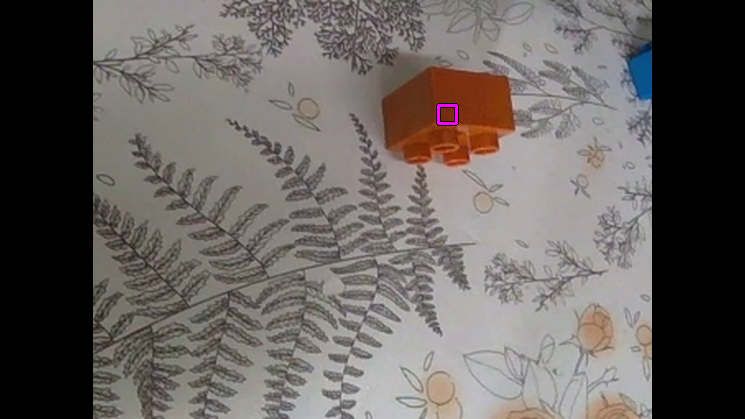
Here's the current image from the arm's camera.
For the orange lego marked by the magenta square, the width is 4.4 centimetres.
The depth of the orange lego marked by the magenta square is 19.7 centimetres.
